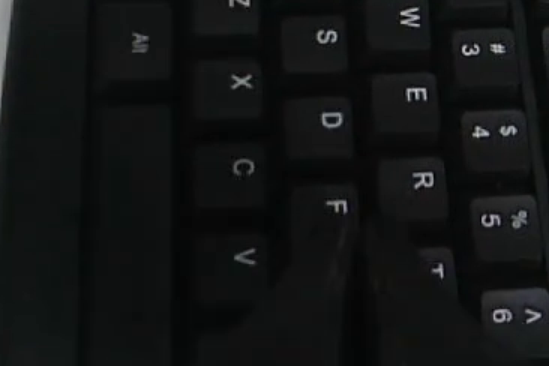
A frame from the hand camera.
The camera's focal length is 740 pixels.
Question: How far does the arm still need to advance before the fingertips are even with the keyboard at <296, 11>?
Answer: 6.2 cm.

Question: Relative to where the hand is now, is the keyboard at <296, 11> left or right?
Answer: Left.

